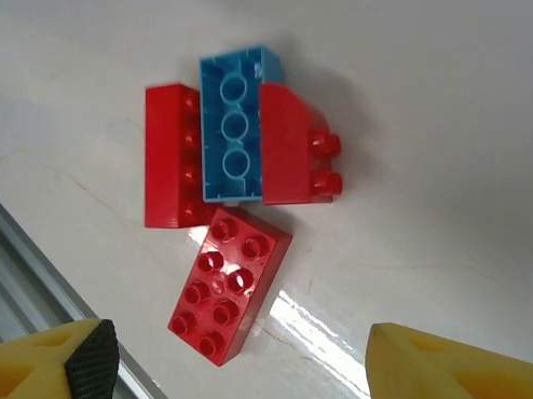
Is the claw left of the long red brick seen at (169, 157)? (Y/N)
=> N
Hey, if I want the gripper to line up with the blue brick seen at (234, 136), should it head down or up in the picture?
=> up
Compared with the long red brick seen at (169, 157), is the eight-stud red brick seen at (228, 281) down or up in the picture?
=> down
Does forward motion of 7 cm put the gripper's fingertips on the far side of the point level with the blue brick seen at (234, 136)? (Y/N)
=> N
